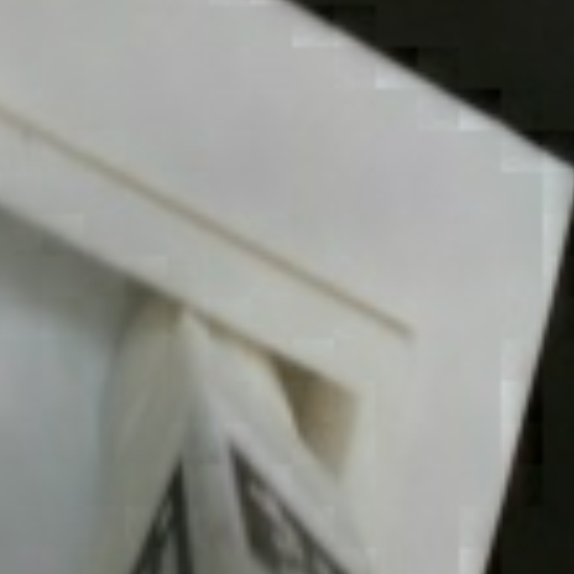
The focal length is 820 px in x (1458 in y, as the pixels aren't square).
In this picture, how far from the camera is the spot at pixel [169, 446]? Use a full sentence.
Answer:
The distance from the camera to the spot at pixel [169, 446] is 105 millimeters.
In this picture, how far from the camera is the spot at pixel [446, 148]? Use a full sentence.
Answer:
The distance from the camera to the spot at pixel [446, 148] is 128 millimeters.
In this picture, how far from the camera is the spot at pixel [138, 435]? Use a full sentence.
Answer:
The distance from the camera to the spot at pixel [138, 435] is 118 millimeters.
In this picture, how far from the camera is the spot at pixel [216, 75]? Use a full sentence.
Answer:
The distance from the camera to the spot at pixel [216, 75] is 119 millimeters.
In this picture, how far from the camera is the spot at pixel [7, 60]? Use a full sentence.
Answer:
The distance from the camera to the spot at pixel [7, 60] is 113 millimeters.
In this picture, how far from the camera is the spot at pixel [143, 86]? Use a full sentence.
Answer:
The distance from the camera to the spot at pixel [143, 86] is 117 millimeters.
